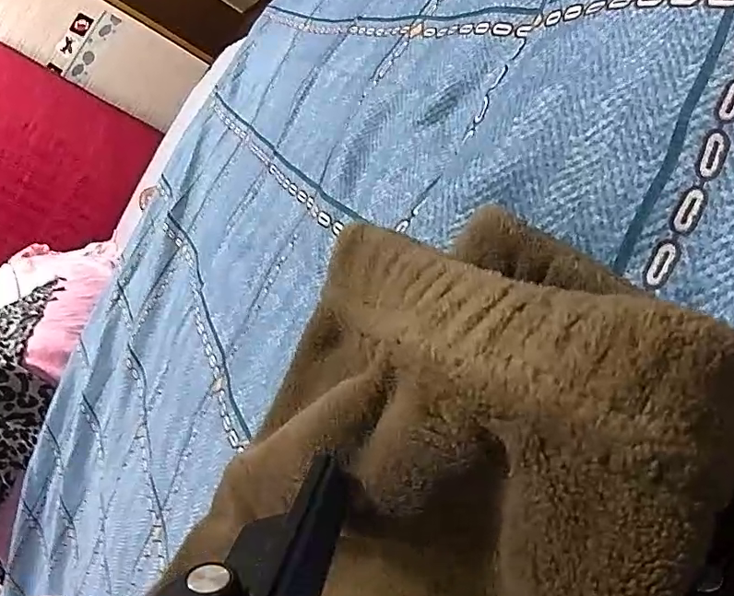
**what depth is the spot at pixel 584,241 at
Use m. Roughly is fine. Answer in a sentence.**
The depth of the spot at pixel 584,241 is 0.15m.

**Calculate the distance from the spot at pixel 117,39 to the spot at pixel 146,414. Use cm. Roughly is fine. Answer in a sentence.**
The distance separating the spot at pixel 117,39 and the spot at pixel 146,414 is roughly 372cm.

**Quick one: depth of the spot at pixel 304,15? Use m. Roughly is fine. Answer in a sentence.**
The spot at pixel 304,15 is at a depth of 0.56m.

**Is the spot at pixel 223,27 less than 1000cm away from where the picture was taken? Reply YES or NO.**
YES.

